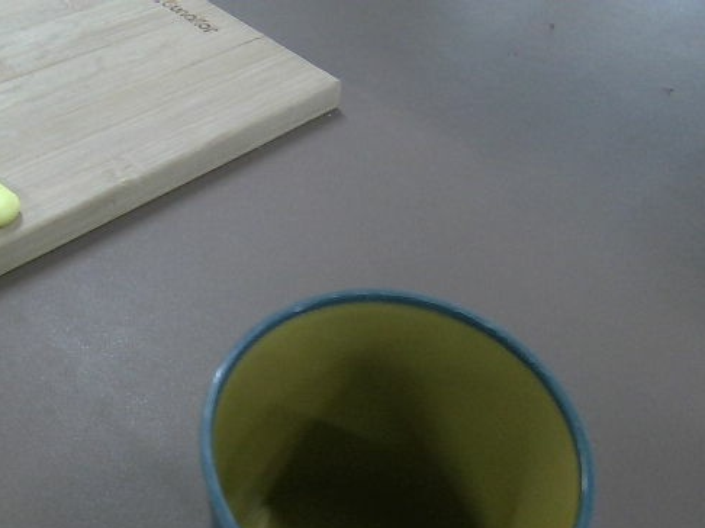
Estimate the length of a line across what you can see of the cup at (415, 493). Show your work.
True size: about 7.7 cm
Edges: (209, 493), (591, 493)
Size in the image = 591 - 209 = 382 px
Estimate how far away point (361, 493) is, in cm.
22.2
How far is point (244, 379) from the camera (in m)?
0.16
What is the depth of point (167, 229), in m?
0.32
